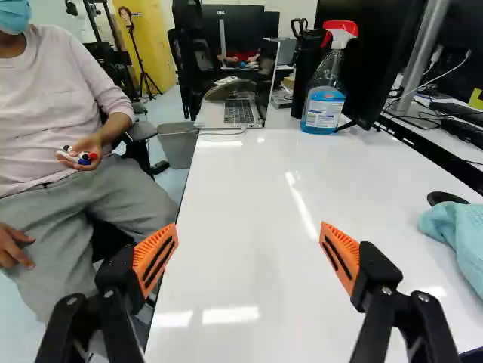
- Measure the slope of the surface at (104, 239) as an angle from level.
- approx. 74 degrees
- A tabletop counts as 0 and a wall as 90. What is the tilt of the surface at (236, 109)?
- approx. 2 degrees
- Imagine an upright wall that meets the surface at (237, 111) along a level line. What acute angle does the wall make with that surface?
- approx. 88 degrees
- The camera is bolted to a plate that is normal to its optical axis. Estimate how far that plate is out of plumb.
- approx. 37 degrees
